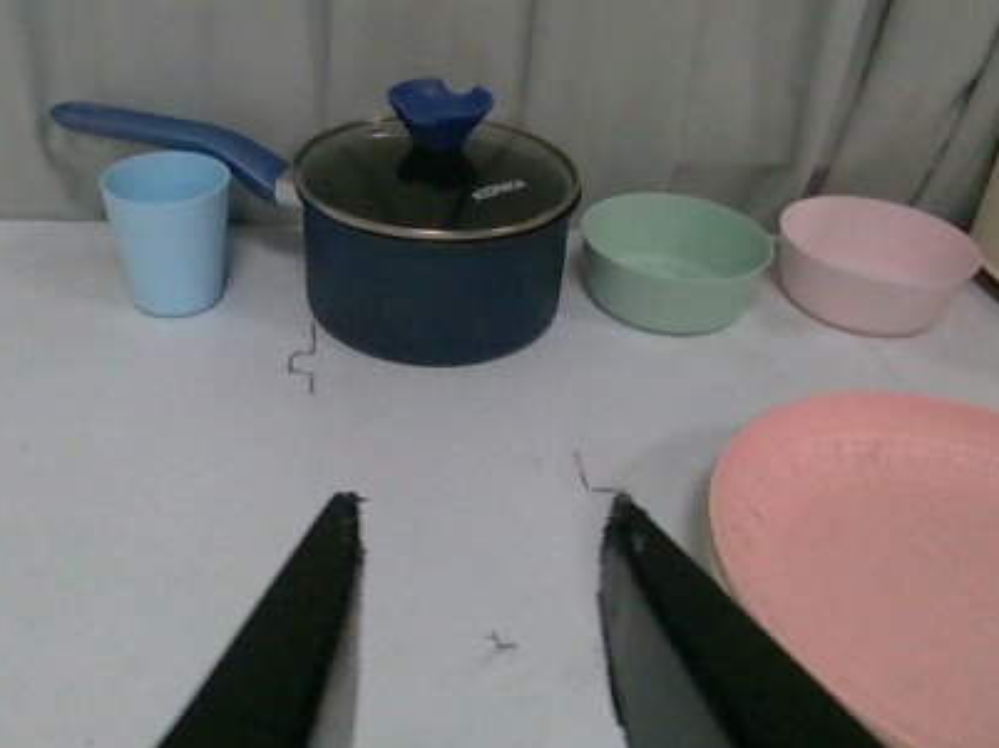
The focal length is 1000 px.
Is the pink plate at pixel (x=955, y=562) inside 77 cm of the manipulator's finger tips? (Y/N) Y
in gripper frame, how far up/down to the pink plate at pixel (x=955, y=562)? down by 25.2 cm
